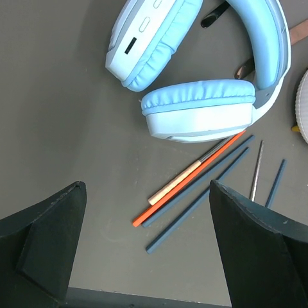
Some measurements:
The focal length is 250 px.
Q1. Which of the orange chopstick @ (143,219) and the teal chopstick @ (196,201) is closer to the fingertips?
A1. orange chopstick

